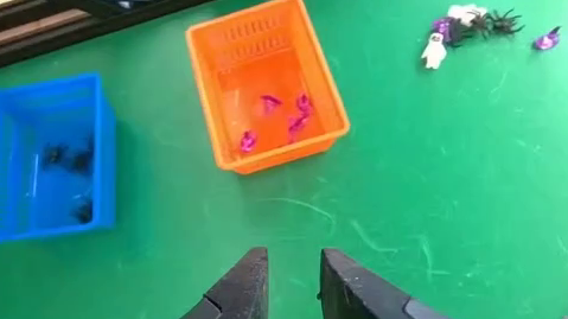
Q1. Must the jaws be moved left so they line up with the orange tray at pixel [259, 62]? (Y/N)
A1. Y

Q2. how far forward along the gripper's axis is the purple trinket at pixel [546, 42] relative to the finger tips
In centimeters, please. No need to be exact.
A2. About 31 centimeters

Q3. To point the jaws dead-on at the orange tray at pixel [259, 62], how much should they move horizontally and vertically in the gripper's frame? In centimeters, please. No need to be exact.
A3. 2 centimeters to the left / 5 centimeters up

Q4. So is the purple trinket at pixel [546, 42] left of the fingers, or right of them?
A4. Right

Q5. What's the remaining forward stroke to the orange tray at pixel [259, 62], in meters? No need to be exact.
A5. About 0.34 meters

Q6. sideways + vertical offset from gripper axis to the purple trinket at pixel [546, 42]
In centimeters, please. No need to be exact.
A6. 26 centimeters to the right / 7 centimeters up

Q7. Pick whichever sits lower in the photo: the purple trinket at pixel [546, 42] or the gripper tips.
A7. The gripper tips

